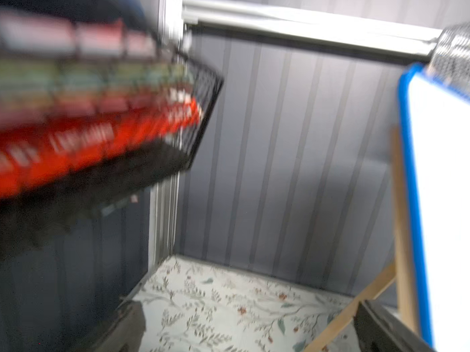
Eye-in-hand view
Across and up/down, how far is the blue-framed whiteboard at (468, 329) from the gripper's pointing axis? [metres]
It's 0.164 metres right and 0.076 metres down in the gripper's frame.
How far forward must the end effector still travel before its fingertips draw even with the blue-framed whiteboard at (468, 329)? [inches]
About 1.6 inches.
